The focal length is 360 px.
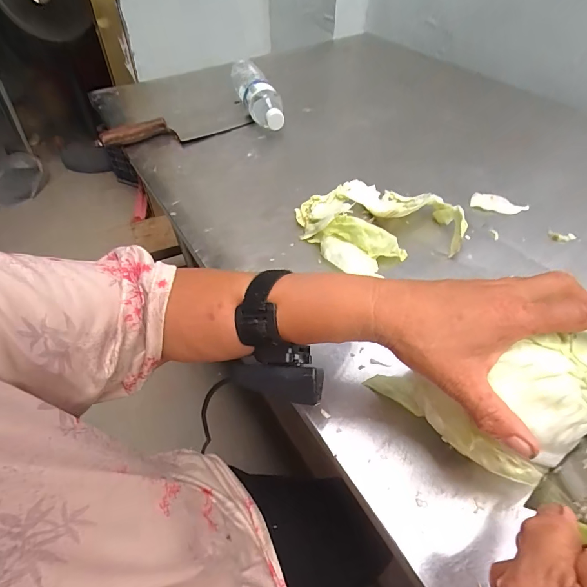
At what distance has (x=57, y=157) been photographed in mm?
2181

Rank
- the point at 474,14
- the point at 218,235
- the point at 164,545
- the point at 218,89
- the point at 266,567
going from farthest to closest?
the point at 474,14
the point at 218,89
the point at 218,235
the point at 266,567
the point at 164,545

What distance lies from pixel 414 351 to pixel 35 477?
229mm

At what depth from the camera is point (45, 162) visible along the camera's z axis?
7.311 ft

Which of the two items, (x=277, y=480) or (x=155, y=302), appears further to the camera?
(x=277, y=480)

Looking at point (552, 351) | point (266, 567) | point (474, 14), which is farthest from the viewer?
point (474, 14)

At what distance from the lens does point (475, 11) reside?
101.4 centimetres

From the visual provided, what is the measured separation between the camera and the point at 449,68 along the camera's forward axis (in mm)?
929

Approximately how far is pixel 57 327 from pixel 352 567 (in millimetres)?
558

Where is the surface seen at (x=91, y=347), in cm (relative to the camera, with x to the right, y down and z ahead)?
(-14.4, 3.8, 25.7)

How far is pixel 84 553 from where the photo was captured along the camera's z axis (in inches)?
7.88

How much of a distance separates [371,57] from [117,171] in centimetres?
161.0

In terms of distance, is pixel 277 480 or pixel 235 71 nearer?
pixel 277 480

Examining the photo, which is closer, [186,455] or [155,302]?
[155,302]

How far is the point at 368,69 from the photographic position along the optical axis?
998mm

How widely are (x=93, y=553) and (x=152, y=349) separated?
0.471 ft

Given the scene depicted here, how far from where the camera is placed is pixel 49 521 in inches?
7.63

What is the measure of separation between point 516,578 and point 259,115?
30.24 inches

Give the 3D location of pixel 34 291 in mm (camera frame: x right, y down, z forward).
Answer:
(-165, -1, 230)

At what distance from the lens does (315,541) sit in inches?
22.00

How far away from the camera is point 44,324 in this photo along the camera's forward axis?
23.1 cm

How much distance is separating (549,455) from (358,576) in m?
0.450

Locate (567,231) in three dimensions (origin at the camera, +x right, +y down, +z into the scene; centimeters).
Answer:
(38.1, -8.6, 50.1)
